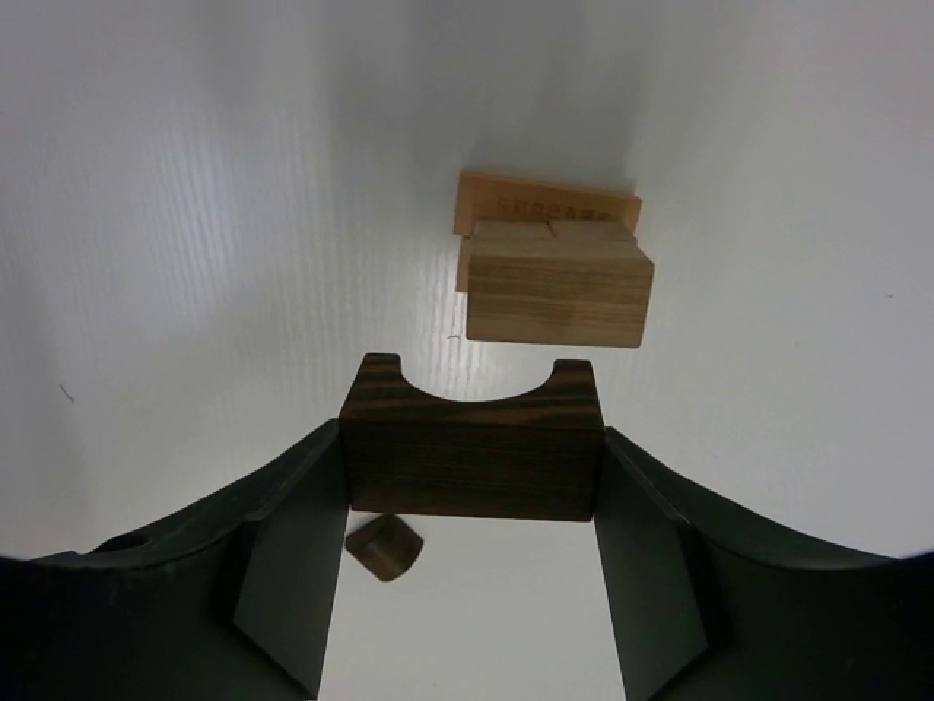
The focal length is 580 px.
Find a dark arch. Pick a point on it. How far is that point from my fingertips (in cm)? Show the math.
Where the fingertips would meet: at (466, 441), depth ≈ 14.9 cm
Dark arch: at (472, 456), depth ≈ 12.9 cm
Forward = object depth - fingertip depth = 12.9 - 14.9 = -2.0 cm
Right of the fingertips ≈ 0.2 cm
Down from the fingertips ≈ 0.1 cm
Total distance = √(forward² + right² + down²) = √((-2.0)² + 0.2² + 0.1²) = 2.0 cm
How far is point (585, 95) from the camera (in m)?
0.227
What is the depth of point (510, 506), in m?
0.136
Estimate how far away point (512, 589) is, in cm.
34.4
